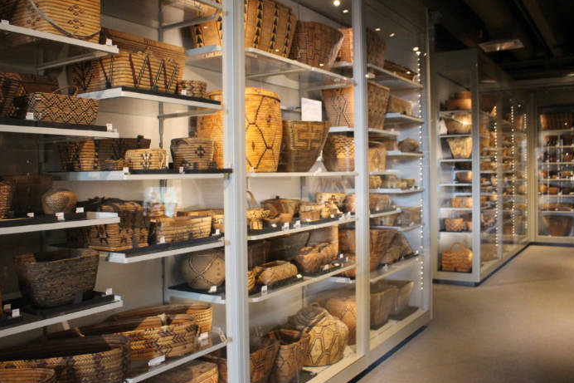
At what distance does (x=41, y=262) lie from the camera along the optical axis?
2237mm

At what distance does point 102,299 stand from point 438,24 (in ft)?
23.5

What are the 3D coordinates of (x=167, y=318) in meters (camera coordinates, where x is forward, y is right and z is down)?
(2.78, -0.62, 0.66)

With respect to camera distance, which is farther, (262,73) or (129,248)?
(262,73)

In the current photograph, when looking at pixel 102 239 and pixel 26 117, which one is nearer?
pixel 26 117

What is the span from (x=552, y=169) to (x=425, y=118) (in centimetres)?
503

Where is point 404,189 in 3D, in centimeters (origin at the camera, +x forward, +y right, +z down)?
(502, 109, -2)

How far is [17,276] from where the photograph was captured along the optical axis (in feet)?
7.02

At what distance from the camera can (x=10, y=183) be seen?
201cm

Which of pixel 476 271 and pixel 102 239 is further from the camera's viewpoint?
pixel 476 271

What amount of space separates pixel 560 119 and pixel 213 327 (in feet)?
25.4

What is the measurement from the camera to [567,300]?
6257 mm

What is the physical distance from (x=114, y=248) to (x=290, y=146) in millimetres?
1440

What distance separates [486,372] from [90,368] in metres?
3.13

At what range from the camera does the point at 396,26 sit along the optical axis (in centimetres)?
488

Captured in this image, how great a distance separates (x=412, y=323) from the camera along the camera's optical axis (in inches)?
198

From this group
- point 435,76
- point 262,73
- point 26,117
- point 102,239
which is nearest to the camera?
point 26,117

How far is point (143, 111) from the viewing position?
110 inches

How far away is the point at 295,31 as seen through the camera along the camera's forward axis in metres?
3.65

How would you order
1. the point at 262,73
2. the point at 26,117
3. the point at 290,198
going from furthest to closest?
the point at 290,198 → the point at 262,73 → the point at 26,117

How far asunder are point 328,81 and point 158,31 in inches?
57.5

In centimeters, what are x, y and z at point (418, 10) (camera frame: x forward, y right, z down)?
(522, 127, -175)

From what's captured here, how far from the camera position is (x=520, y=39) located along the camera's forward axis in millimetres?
8334
